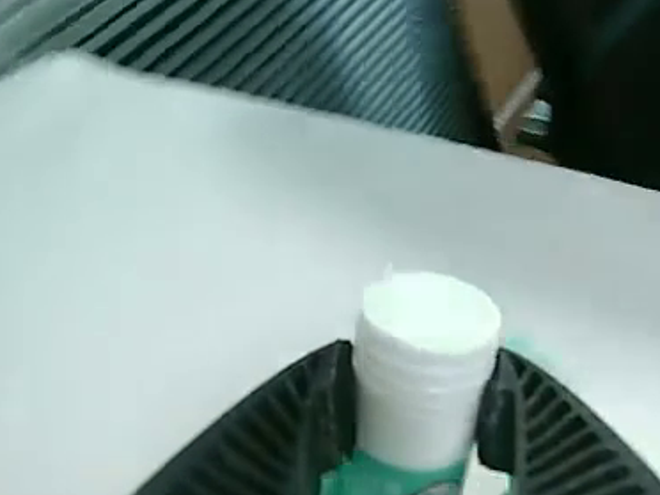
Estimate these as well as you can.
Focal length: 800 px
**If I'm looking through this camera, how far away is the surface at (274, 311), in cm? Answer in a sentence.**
The distance between the lens and the surface at (274, 311) is 41.4 cm.

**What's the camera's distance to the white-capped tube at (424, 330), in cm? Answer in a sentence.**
The white-capped tube at (424, 330) appears at a camera distance of 12.5 cm.

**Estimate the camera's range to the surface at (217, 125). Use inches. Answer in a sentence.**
The surface at (217, 125) lies at roughly 20.7 in from the camera.

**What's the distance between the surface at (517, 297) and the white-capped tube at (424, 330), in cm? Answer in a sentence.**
The 3D distance between the surface at (517, 297) and the white-capped tube at (424, 330) comes to 26.7 cm.

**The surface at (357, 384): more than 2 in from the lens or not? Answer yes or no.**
yes

